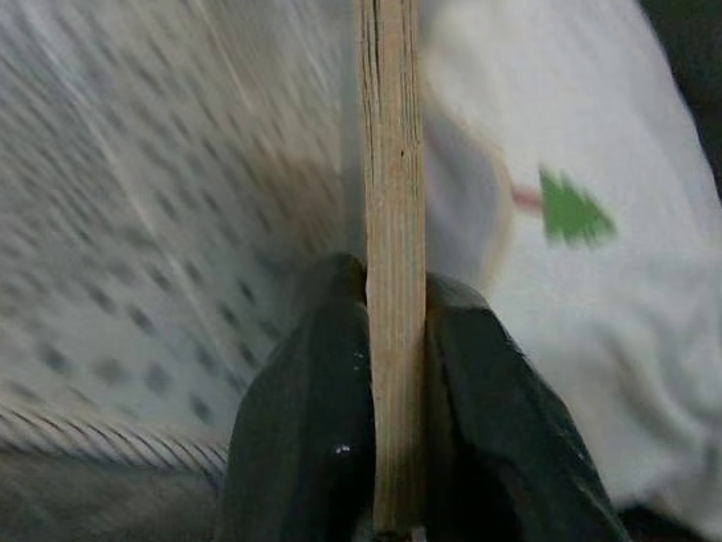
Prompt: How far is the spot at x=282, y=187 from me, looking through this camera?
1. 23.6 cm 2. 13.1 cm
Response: 1. 23.6 cm

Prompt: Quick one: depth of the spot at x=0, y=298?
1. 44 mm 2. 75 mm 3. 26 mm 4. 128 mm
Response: 4. 128 mm

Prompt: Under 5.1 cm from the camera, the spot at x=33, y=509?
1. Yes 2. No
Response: 2. No

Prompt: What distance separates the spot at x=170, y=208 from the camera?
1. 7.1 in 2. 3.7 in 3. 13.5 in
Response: 1. 7.1 in

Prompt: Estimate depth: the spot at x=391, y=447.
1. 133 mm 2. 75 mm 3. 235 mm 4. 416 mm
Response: 2. 75 mm

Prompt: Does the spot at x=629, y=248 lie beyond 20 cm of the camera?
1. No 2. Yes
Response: 2. Yes

